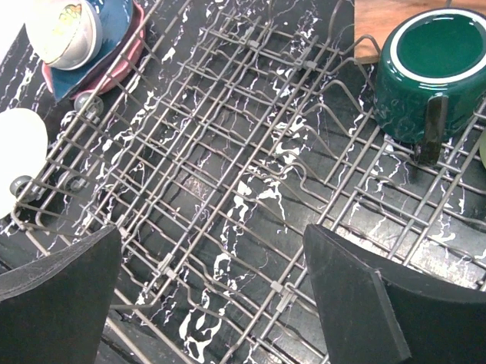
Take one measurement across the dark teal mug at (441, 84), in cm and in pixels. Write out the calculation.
Physical size ≈ 8.6 cm
Endpoints: (382, 49), (477, 105)
Apparent size = √((477 - 382)² + (105 - 49)²) = 110 px
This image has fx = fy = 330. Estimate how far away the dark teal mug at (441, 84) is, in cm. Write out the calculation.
Depth = focal length × physical size / apparent size = 330 × 8.6 / 110 = 25.8 cm
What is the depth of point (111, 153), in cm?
47.1
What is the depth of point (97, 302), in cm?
11.9
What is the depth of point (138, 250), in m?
0.406
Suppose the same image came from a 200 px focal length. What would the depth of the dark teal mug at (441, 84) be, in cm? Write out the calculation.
Depth = focal length × physical size / apparent size = 200 × 8.6 / 110 = 15.6 cm
